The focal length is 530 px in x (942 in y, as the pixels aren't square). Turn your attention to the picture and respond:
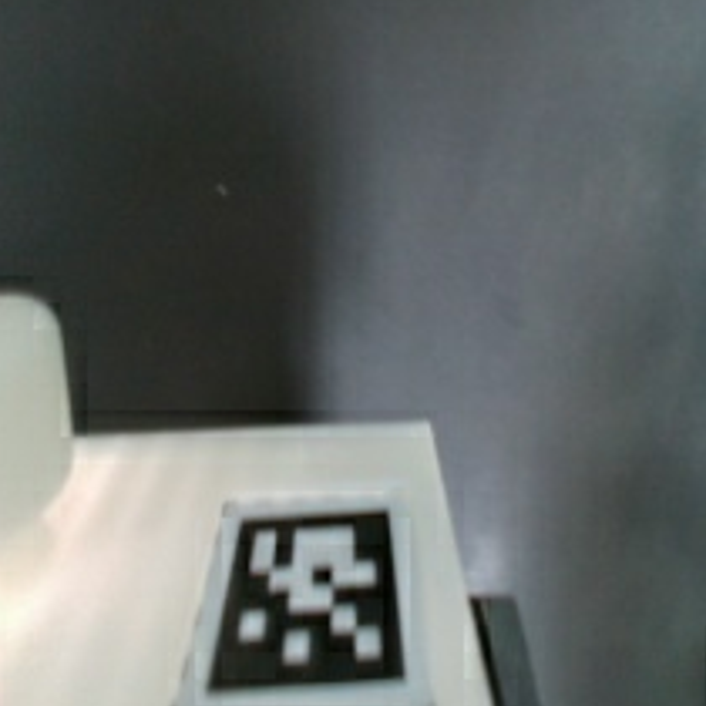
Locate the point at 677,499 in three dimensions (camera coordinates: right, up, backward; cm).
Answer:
(7.7, -2.0, -12.6)

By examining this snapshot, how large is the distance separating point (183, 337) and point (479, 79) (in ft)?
0.22

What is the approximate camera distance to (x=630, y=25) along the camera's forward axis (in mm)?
108

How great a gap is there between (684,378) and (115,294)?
12.5 cm

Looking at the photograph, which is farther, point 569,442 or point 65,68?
point 569,442

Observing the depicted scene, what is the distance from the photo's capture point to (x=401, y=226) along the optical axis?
11.1 centimetres

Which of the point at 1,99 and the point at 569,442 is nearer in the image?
the point at 1,99

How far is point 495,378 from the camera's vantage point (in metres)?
0.12

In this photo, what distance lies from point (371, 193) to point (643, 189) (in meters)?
0.06

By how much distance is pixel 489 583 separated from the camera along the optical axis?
125 mm

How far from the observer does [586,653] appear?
130 mm

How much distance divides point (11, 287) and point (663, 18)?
0.14 m

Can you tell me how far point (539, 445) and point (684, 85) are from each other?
0.05m

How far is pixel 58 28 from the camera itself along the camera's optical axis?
0.10m

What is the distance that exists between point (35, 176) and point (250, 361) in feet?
0.15

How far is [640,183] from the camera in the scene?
0.11 metres

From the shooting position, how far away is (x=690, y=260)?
0.12 meters

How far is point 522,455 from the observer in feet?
0.40

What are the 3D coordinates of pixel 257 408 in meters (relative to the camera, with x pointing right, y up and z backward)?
(-0.021, -0.007, -0.114)

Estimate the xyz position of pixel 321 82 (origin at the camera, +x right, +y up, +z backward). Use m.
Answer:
(-0.006, 0.030, -0.105)
